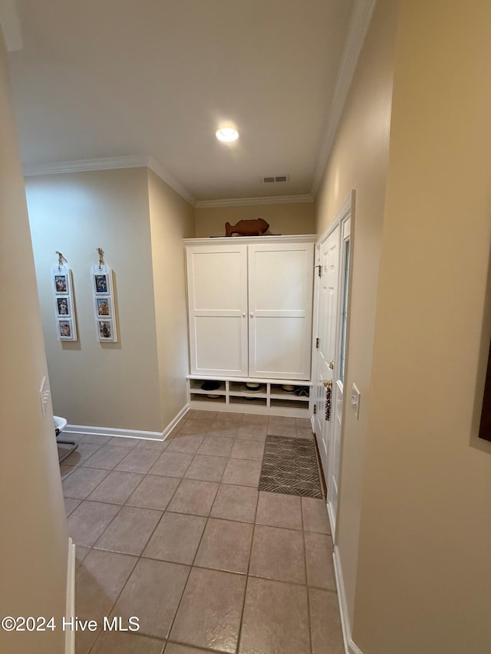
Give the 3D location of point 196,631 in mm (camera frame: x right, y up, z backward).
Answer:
(-226, -1393, -1197)

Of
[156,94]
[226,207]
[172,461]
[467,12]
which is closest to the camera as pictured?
[467,12]

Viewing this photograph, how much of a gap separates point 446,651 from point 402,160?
1637 millimetres

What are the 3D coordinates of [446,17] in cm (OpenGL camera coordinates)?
(56, 86, -73)

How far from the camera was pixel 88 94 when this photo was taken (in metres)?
1.57

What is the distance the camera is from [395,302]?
2.85ft

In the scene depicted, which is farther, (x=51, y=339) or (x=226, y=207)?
(x=226, y=207)

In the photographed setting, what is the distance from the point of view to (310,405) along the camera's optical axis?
3.12 metres

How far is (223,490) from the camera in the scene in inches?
80.4

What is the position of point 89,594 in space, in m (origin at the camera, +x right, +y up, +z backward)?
(-0.81, -1.38, -1.35)

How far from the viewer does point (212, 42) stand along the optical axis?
4.05ft

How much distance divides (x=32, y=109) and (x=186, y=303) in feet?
6.69

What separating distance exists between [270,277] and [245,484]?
2085mm

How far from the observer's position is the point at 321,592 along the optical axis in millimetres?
1349

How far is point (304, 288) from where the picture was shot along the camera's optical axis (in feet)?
9.86

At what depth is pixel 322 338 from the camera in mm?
2365

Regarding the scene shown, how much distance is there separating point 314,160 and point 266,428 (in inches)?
108

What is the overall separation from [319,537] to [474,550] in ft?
3.52

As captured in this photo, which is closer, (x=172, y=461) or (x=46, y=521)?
(x=46, y=521)

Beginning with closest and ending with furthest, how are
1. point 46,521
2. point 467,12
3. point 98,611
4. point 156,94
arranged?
point 467,12
point 46,521
point 98,611
point 156,94

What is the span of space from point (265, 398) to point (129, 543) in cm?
201

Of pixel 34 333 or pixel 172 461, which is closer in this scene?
pixel 34 333

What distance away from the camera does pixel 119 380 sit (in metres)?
2.68
